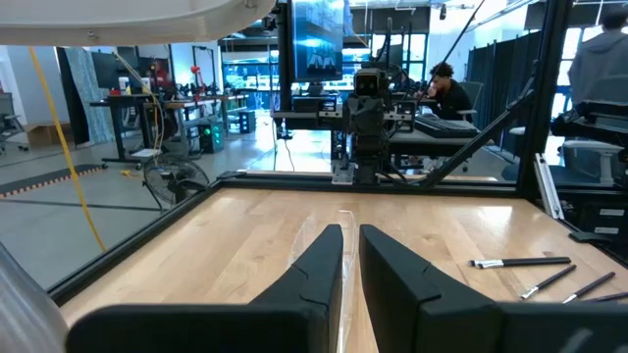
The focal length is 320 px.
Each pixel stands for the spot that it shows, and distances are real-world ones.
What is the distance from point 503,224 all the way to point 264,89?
475.8cm

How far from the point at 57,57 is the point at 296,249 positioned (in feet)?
19.001

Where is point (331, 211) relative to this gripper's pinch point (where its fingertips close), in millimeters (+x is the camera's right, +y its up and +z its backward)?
(20, -45, -547)

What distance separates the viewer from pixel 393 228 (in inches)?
22.85

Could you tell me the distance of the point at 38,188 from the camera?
341.0 centimetres

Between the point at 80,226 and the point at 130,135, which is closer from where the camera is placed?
the point at 80,226

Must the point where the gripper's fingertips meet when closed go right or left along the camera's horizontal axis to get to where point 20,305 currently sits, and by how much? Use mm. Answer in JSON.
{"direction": "left", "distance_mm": 136}

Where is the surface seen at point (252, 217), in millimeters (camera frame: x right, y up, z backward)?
(-127, -74, -636)

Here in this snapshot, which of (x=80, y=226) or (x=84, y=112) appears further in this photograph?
(x=84, y=112)

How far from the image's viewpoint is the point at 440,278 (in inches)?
2.62

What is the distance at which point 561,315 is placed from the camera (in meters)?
0.034

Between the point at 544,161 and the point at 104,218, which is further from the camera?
the point at 104,218

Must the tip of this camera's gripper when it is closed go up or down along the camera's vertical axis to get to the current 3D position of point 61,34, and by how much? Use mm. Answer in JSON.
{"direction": "up", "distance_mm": 112}

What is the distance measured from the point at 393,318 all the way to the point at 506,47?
4.592 meters

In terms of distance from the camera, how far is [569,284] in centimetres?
41.6

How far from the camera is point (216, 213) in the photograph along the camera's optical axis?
0.660 m

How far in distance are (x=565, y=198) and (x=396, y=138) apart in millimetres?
514

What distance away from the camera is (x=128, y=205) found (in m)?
2.928

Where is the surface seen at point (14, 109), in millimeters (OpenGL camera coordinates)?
(-4774, 1122, -4984)

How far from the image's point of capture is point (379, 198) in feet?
2.401

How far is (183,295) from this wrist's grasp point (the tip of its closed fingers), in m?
0.368

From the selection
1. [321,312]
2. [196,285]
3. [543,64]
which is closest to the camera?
[321,312]

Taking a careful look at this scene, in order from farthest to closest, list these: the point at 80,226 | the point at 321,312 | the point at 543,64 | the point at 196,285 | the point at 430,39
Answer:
the point at 430,39
the point at 80,226
the point at 543,64
the point at 196,285
the point at 321,312

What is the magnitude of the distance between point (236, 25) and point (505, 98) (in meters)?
4.177

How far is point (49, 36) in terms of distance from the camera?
0.664 ft

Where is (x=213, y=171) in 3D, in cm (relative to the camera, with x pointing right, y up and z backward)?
(-114.8, 10.2, -354.6)

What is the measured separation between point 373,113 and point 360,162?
22.5cm
